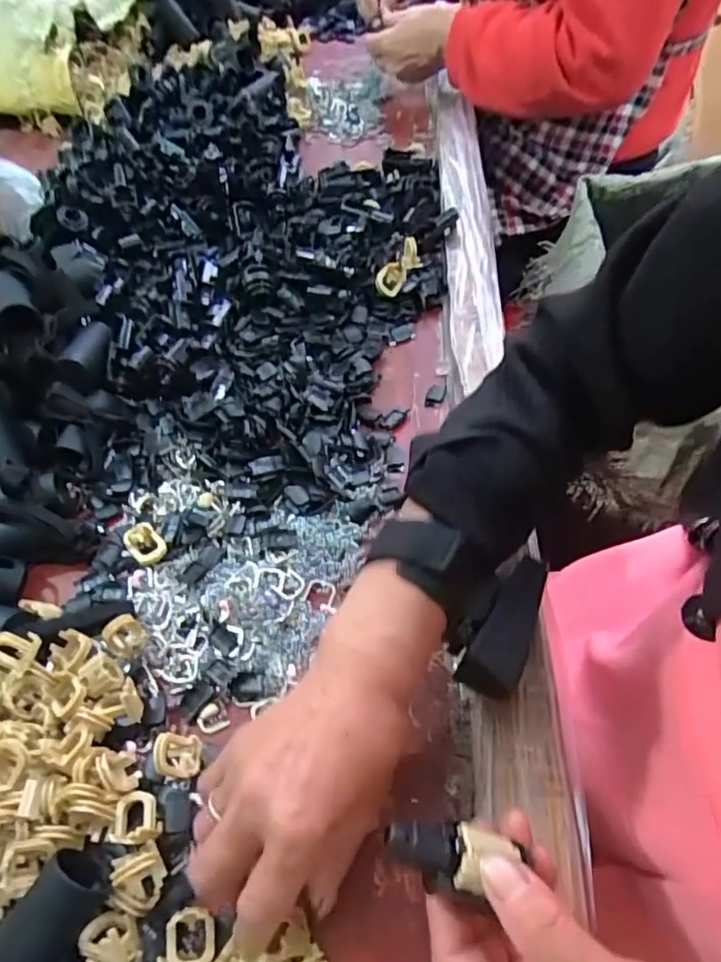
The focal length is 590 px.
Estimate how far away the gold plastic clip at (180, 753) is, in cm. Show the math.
Edges: (151, 756), (202, 756)
True size ≈ 2.7 cm
Size in pixels = 202 - 151 = 51 px
Distance = focal length * true size / size in pixels = 590 * 2.7 / 51 = 31.2 cm
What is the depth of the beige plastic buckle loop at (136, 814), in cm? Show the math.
Edges: (133, 790), (133, 845)
True size ≈ 2.8 cm
Size in pixels = 845 - 790 = 55 px
Distance = focal length * true size / size in pixels = 590 * 2.8 / 55 = 30.0 cm
